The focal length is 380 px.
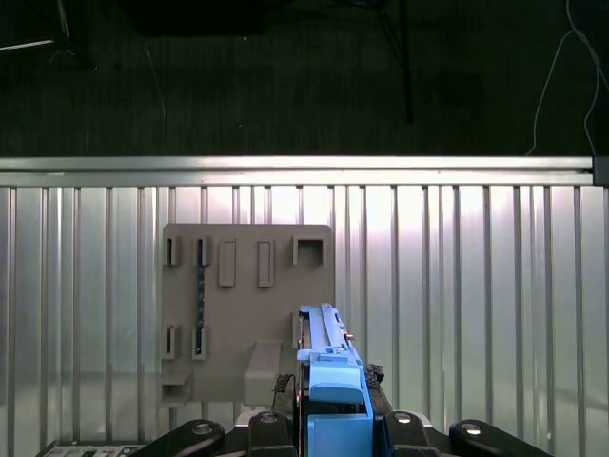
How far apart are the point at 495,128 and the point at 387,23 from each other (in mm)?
525

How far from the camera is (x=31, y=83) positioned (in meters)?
1.281

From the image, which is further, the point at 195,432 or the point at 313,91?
the point at 313,91

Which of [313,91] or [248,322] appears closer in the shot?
[248,322]

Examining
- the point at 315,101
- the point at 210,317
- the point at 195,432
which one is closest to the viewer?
the point at 195,432

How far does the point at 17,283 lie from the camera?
460 mm

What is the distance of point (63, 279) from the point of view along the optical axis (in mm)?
462

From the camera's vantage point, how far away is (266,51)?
1293 millimetres

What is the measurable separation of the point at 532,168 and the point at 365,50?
3.252 feet

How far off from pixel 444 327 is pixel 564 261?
178 mm

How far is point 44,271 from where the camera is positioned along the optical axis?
461mm

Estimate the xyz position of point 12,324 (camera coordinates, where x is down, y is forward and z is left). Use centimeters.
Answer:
(11.3, 45.8, 36.0)

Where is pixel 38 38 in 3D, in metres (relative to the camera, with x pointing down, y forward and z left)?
(-0.669, 1.284, 0.919)

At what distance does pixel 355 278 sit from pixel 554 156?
302 mm

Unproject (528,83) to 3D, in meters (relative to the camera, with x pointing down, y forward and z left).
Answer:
(-0.529, 1.319, -0.792)

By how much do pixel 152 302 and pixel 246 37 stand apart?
1.125 metres

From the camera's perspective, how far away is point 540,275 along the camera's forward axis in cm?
47.7

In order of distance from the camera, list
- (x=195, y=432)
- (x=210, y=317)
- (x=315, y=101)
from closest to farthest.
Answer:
(x=195, y=432) < (x=210, y=317) < (x=315, y=101)

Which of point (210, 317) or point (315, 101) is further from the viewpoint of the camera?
point (315, 101)

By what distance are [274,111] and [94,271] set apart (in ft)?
3.135

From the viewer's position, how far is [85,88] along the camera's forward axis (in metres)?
1.282

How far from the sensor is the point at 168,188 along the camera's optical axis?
46.9 centimetres

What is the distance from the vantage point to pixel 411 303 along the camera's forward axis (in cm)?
47.2
